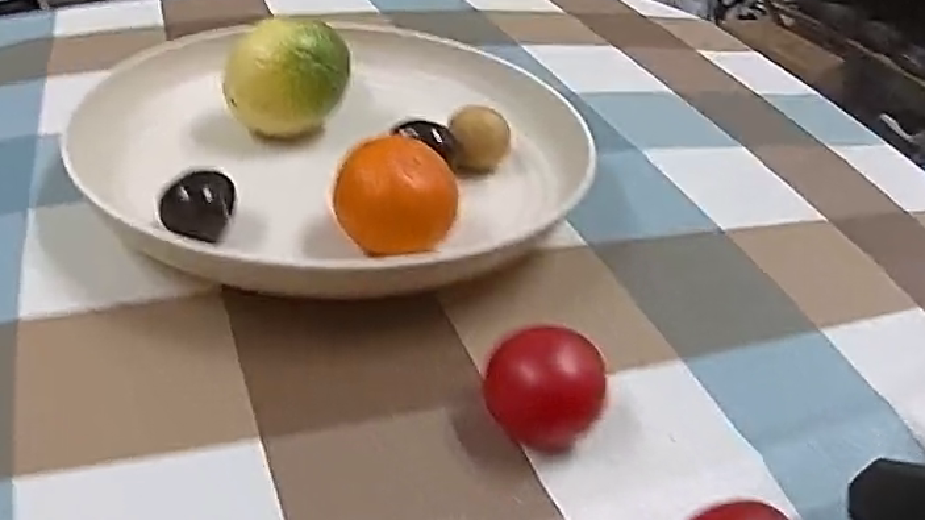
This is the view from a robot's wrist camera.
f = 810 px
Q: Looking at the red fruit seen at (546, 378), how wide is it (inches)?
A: Width-wise, the red fruit seen at (546, 378) comes in at 1.2 in.
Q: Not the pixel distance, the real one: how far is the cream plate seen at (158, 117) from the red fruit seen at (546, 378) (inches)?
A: The 3D distance between the cream plate seen at (158, 117) and the red fruit seen at (546, 378) comes to 8.3 in.
